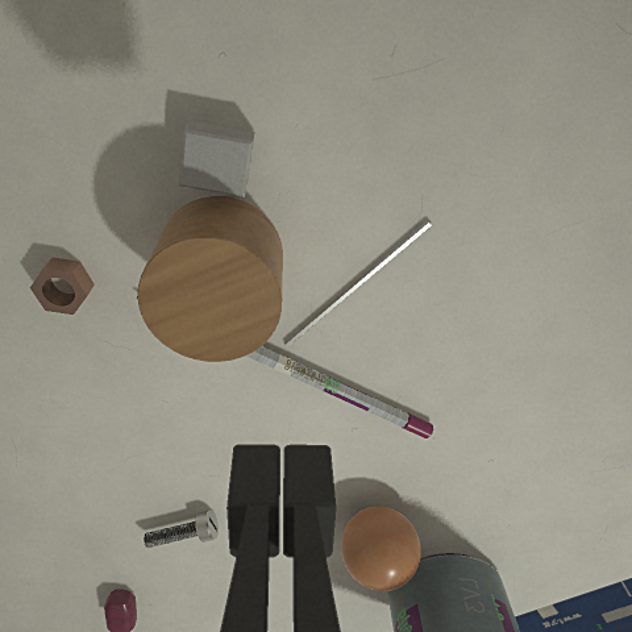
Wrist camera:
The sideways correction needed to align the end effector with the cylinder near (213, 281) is 2.3 cm to the left.
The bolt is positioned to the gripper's left.
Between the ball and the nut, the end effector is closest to the nut.
